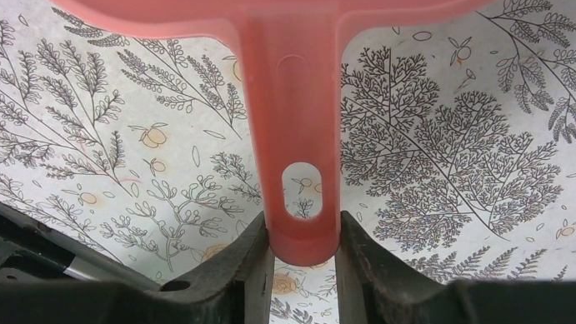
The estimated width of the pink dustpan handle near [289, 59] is 25 millimetres.
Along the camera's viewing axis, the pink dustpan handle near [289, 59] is 91 millimetres out.
